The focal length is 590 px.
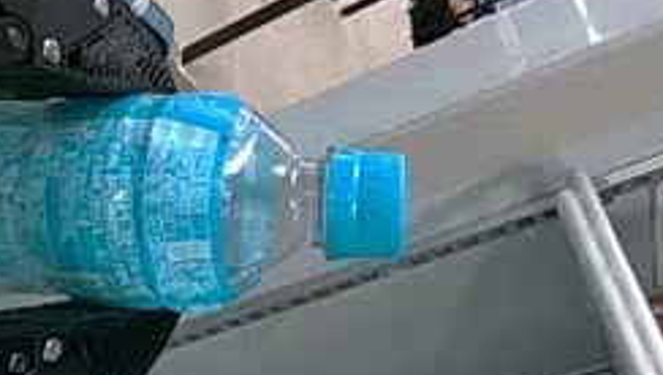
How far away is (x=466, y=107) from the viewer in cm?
22.5

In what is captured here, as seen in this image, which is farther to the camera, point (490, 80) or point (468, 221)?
point (468, 221)

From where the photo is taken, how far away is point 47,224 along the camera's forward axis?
0.149 meters

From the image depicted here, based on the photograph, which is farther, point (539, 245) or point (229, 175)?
point (539, 245)

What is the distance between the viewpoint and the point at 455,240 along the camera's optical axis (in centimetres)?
29.0

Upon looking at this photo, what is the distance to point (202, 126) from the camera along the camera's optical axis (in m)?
0.158

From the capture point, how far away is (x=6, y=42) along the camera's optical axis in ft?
0.403

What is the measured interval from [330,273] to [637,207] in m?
0.160

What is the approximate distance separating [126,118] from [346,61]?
2309 millimetres

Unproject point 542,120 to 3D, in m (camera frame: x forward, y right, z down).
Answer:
(0.233, 0.085, -0.027)

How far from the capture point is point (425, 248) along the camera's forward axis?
29.3cm

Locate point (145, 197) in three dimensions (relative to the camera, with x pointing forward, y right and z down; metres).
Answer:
(0.143, -0.044, 0.002)

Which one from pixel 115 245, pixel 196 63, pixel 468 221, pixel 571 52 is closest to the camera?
pixel 115 245

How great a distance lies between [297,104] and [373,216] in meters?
0.120

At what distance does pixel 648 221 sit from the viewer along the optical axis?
303 mm

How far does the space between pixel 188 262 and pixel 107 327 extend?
26 mm

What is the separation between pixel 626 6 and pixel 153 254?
0.184m

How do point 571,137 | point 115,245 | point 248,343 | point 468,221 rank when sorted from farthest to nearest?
point 248,343 > point 468,221 > point 571,137 > point 115,245

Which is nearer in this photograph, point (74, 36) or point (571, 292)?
point (74, 36)

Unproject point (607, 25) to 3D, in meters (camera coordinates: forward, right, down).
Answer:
(0.210, 0.101, -0.059)

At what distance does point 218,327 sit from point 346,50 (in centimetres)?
224.7

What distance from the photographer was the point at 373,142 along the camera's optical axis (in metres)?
0.239

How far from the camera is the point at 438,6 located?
4225 mm
